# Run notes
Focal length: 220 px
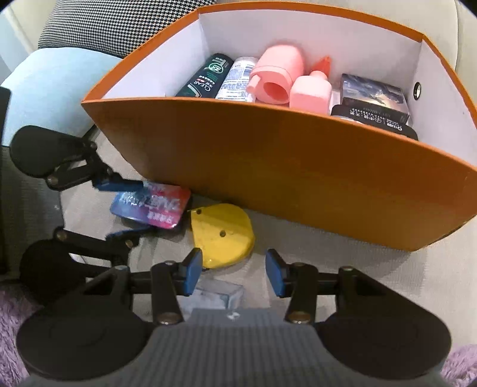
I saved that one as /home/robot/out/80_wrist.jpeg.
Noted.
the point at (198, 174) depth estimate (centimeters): 16.8
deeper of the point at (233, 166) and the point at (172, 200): point at (172, 200)
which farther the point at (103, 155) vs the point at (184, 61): point at (103, 155)
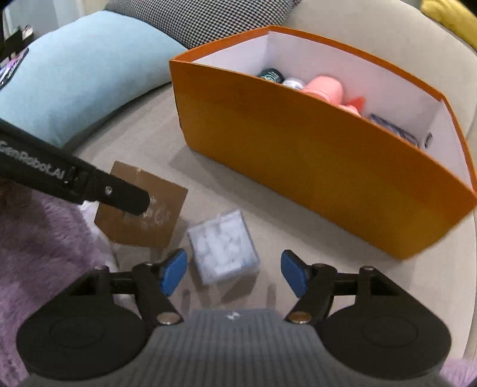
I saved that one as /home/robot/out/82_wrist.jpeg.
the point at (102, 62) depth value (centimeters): 25.9
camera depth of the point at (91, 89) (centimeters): 25.5
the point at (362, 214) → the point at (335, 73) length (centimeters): 23.0
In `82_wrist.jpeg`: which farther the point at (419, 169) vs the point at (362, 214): point at (362, 214)
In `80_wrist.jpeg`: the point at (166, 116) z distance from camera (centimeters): 11.6
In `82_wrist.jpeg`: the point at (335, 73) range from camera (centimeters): 26.8
